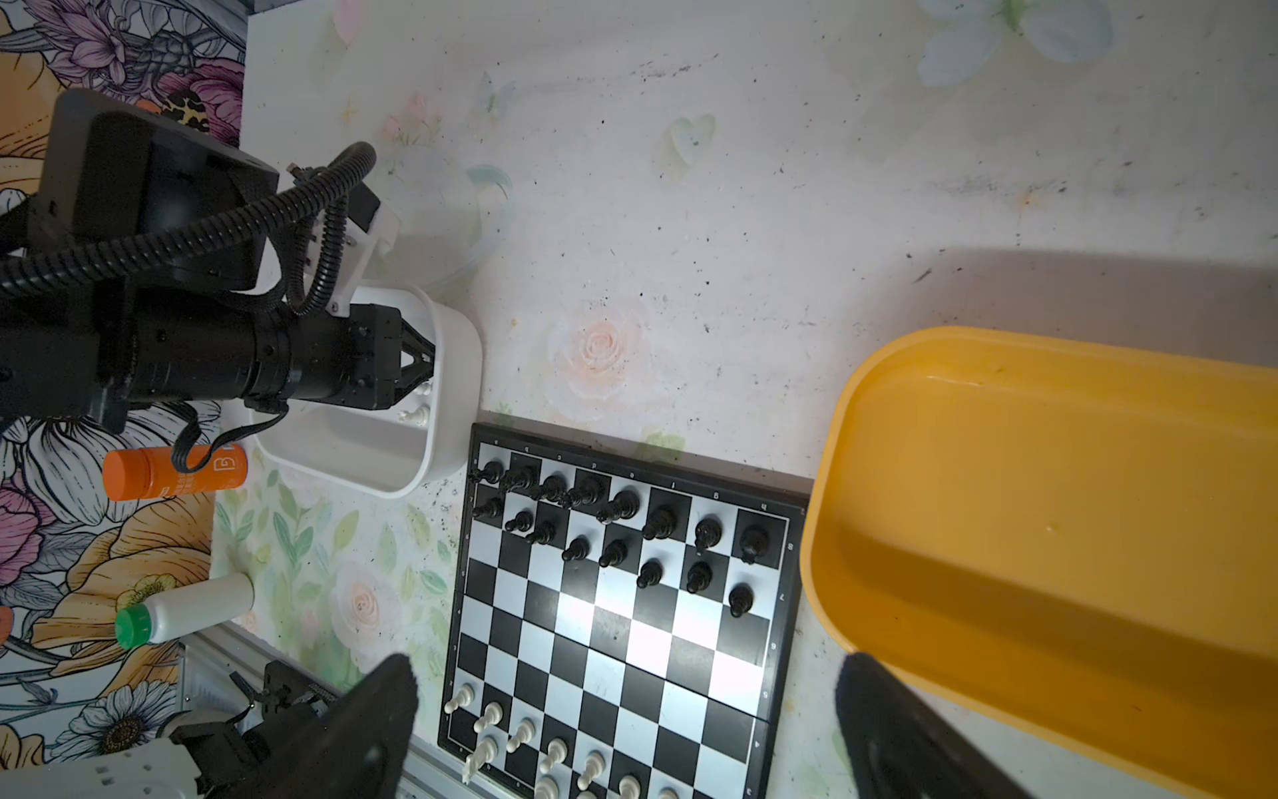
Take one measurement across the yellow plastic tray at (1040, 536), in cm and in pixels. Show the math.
Physical size ≈ 16.4 cm
Edge pixels: (1031, 731), (1084, 344)
Size in pixels = √((1084 − 1031)² + (731 − 344)²) = 391 px
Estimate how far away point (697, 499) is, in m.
0.31
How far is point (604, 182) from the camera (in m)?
0.36
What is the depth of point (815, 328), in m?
0.30
